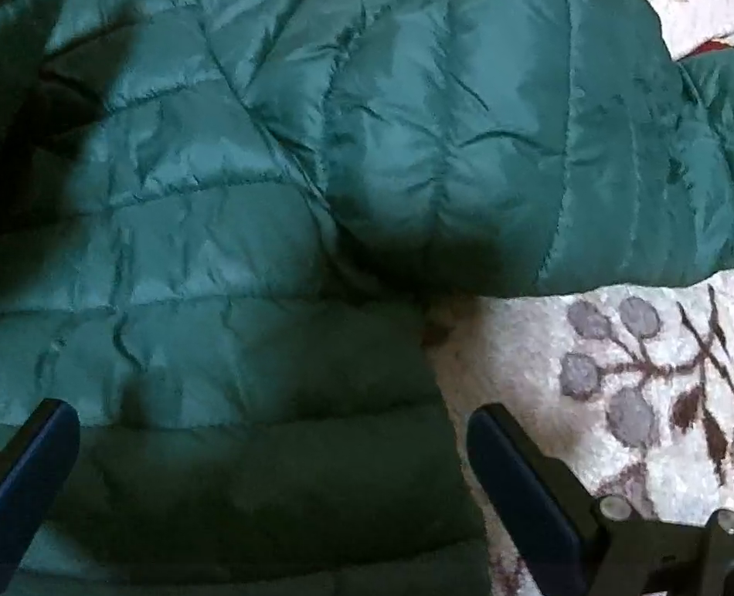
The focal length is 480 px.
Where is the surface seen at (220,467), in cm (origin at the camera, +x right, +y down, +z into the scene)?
(-3.9, 4.8, 12.2)

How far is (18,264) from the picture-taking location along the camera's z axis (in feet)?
0.524

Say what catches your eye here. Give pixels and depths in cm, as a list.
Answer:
- teal quilted puffer jacket [229, 221]: 17.0 cm

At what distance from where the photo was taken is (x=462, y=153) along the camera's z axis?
15.4cm

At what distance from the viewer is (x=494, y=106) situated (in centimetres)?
15.0

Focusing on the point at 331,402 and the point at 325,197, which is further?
the point at 325,197

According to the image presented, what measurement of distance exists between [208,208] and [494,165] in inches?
4.20

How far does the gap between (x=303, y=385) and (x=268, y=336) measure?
0.021 m

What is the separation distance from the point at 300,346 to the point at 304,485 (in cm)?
4.6

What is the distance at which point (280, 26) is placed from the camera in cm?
18.2

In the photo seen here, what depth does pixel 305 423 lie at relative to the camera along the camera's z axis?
0.441 ft

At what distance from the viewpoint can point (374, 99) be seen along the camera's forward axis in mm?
157

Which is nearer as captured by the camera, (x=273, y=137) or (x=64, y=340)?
(x=64, y=340)

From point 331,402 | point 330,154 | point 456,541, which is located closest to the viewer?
point 456,541

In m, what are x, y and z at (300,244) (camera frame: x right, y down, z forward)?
(-0.024, -0.020, 0.171)

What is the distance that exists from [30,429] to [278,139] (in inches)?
5.53

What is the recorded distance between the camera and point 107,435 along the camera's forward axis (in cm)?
12.2

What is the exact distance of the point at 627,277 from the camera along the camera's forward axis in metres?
0.190
